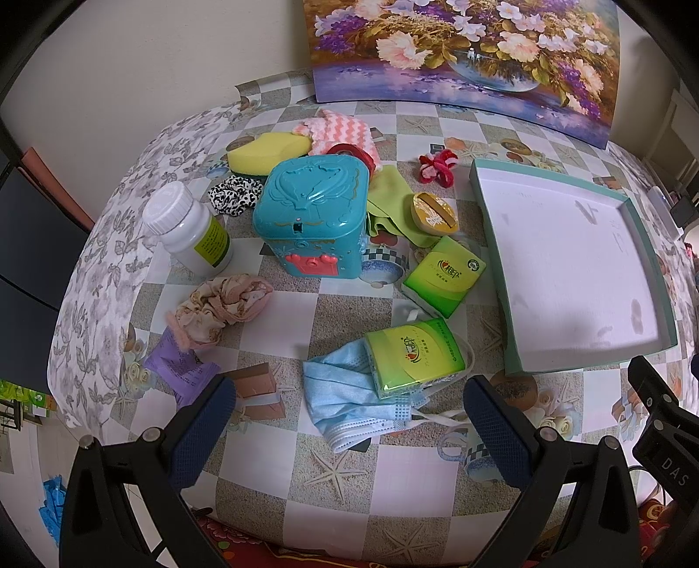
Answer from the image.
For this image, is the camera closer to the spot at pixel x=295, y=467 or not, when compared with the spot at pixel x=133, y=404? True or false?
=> true
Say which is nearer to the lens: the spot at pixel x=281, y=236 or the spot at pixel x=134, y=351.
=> the spot at pixel x=281, y=236
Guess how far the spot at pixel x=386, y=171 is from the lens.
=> ~28.1 cm
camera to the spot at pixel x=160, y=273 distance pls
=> ~28.1 cm
